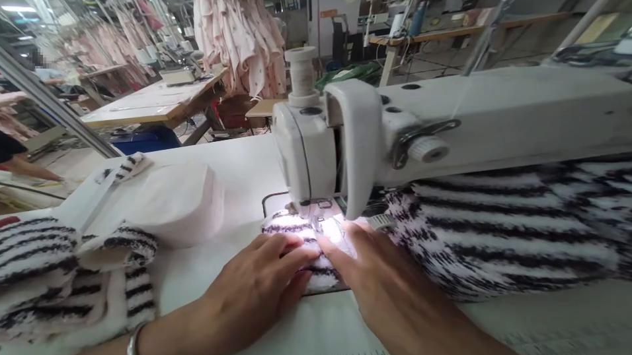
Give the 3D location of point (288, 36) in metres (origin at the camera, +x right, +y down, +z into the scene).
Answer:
(-0.679, -4.618, 4.863)

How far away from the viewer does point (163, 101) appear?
0.89m

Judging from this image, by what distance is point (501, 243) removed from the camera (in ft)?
0.53

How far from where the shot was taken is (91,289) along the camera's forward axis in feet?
0.57

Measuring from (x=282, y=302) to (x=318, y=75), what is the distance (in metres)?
3.36

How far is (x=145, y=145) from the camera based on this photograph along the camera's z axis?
3.310 ft

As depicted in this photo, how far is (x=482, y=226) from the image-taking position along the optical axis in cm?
17.2

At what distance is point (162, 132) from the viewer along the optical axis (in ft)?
3.43

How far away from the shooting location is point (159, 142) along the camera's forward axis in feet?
3.44

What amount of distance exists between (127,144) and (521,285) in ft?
4.95

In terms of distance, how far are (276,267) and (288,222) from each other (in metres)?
0.09

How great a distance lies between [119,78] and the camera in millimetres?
3234

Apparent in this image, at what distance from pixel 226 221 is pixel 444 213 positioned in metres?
0.26

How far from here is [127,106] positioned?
899 mm

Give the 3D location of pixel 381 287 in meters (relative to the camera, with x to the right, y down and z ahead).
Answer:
(0.047, 0.111, 0.176)

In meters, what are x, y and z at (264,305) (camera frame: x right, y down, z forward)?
(-0.042, 0.136, 0.166)
